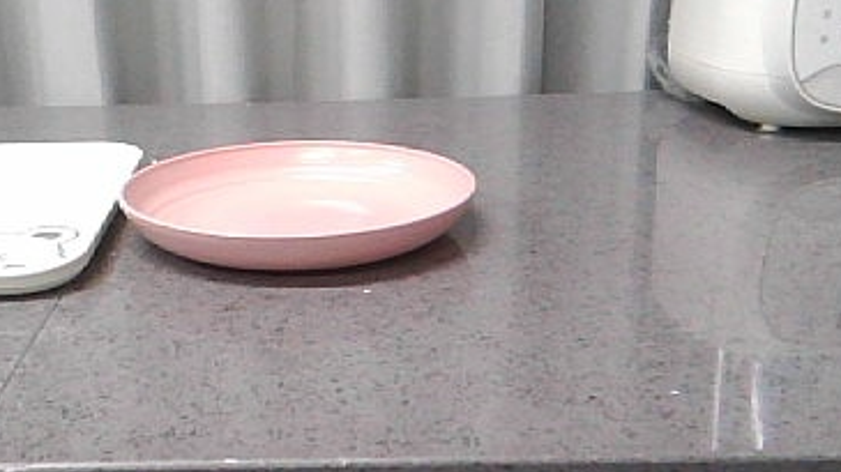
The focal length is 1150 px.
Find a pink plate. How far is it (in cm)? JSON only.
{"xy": [286, 203], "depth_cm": 66.8}
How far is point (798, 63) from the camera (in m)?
0.765
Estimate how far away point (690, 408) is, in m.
0.428
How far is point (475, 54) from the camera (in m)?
1.004
